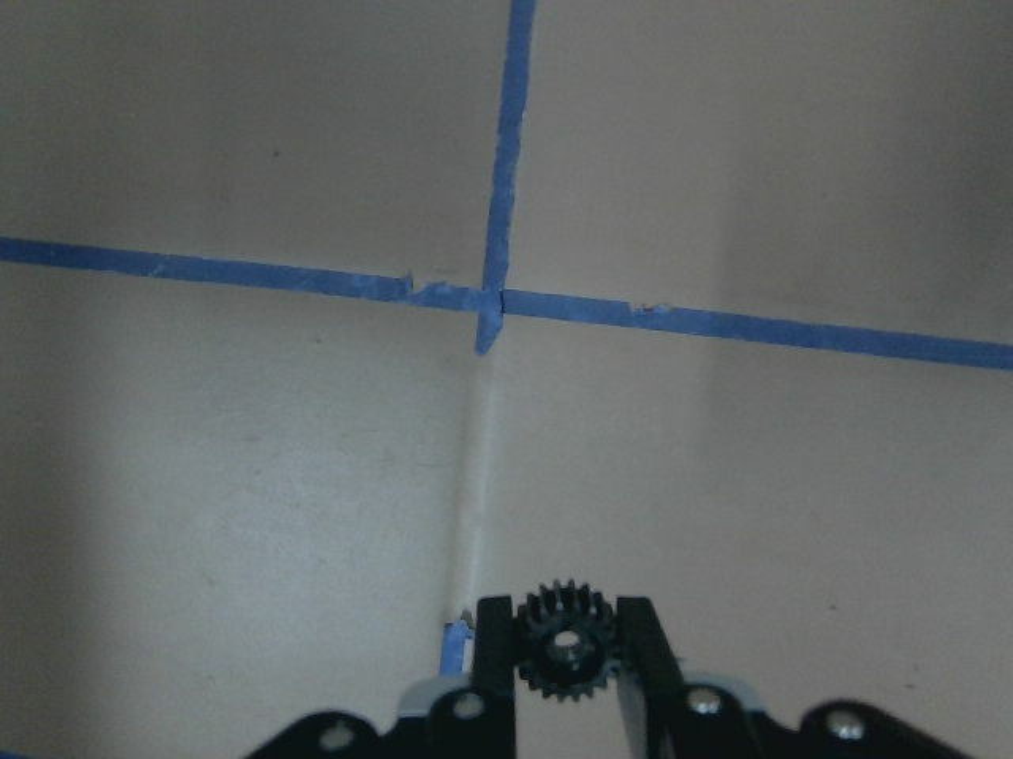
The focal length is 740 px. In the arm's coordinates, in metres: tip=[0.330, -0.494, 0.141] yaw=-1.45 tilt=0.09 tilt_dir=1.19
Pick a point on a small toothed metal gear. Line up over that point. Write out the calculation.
Small toothed metal gear: at (567, 623)
Going straight down, the gripper lands at: (563, 644)
Gap right in the image ≈ 0.001 m
Gap up in the image ≈ 0.006 m
Image right, in the arm's axes = (cos(yaw), sin(yaw)) = (cos(-1.45), sin(-1.45)) = (0.121, -0.993)
Image up, in the arm's axes = (-sin(yaw), cos(yaw)) = (0.993, 0.121)
Move = gap right × image right + gap up × image up = 0.001 × (0.121, -0.993) + 0.006 × (0.993, 0.121) = (0.006, 0.000) m
Target = tip + move = (0.330, -0.494) + (0.006, 0.000) = (0.336, -0.494) m
Distance to move = √(0.006² + 0.000²) = 0.006 m
Already lined up (within 0.02 m)? 0.006 < 0.02, so yes
